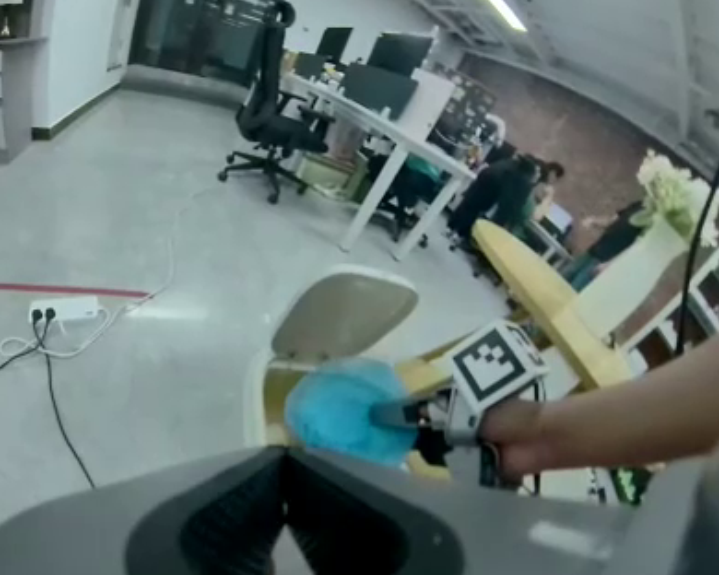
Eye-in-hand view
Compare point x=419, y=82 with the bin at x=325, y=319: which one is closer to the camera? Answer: the bin at x=325, y=319
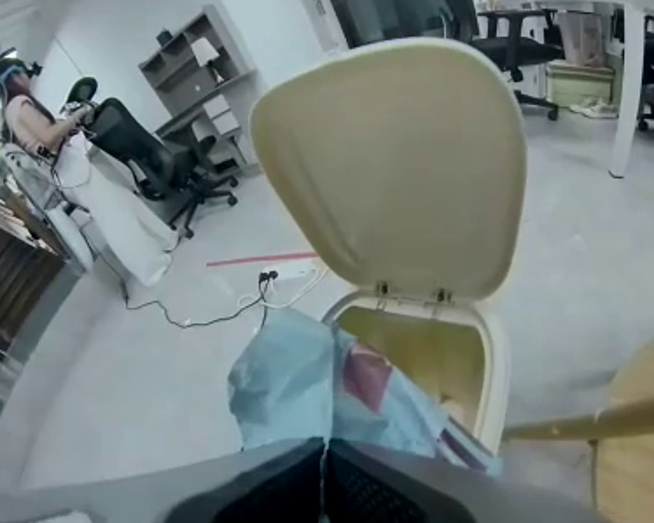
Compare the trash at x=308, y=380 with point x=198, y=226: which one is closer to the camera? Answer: the trash at x=308, y=380
